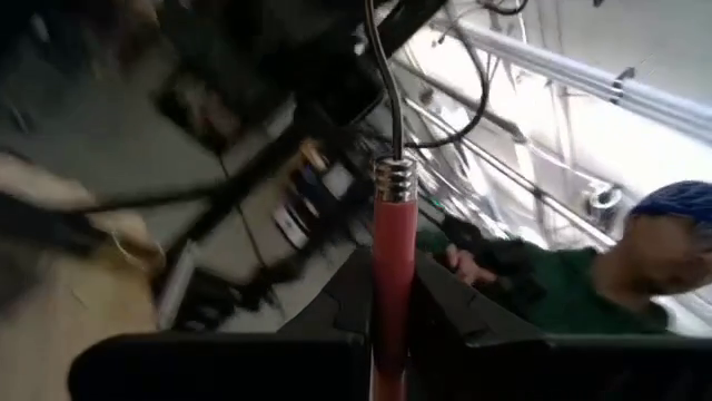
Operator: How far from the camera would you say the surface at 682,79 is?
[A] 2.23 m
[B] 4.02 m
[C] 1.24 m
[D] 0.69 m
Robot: A
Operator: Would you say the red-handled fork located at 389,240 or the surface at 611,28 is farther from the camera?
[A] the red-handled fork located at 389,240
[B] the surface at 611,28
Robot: B
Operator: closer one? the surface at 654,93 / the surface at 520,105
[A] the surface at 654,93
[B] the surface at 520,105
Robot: A
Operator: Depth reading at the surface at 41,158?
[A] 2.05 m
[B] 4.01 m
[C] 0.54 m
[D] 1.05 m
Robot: A
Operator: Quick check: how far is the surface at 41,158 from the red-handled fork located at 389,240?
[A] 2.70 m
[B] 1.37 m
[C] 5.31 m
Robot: A
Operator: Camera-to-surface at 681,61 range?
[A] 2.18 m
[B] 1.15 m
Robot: A
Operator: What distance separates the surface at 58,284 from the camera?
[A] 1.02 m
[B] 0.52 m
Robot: B
